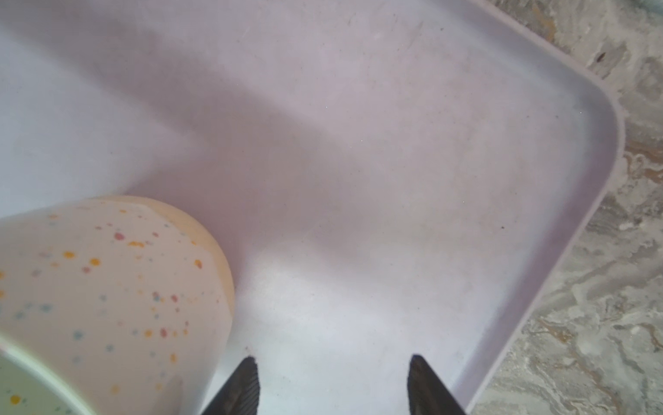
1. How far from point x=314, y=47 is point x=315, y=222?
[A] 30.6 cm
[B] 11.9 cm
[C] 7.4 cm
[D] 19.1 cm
[C]
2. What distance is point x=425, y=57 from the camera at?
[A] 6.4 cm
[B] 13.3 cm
[B]
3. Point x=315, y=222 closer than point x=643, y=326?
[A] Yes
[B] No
[A]
